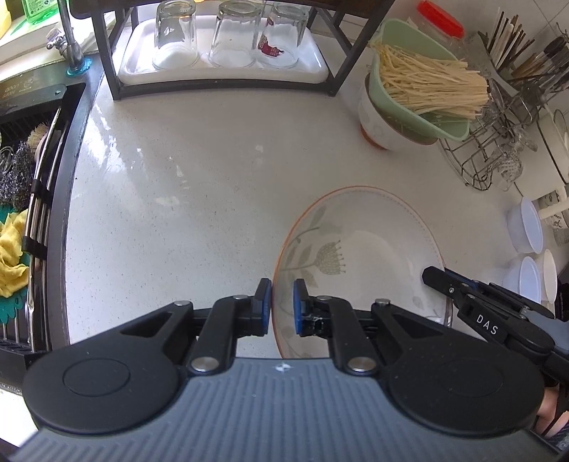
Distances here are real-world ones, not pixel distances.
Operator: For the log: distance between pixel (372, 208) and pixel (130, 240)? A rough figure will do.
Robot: 21cm
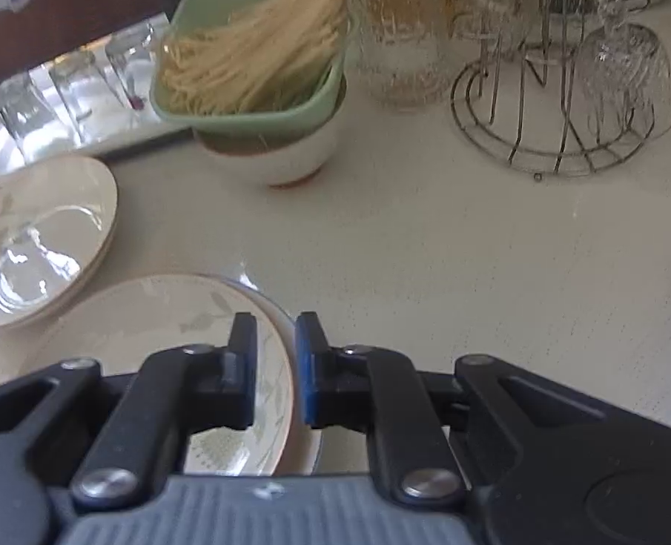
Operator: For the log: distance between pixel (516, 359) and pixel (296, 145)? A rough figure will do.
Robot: 19cm
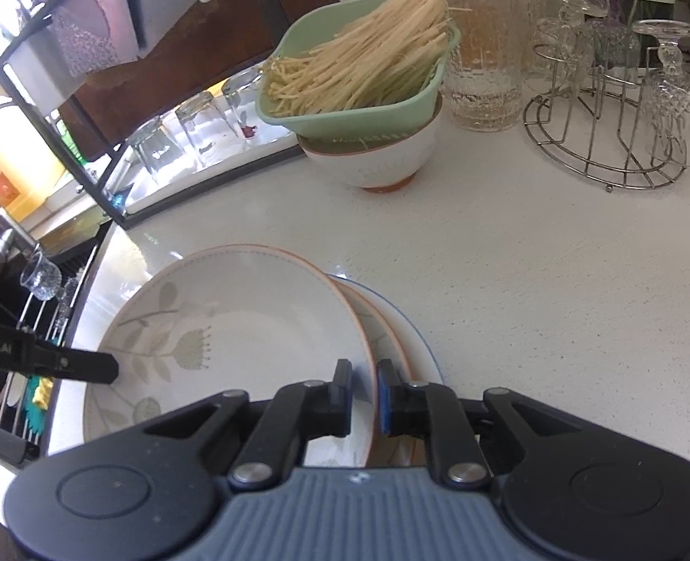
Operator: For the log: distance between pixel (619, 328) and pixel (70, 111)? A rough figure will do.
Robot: 61cm
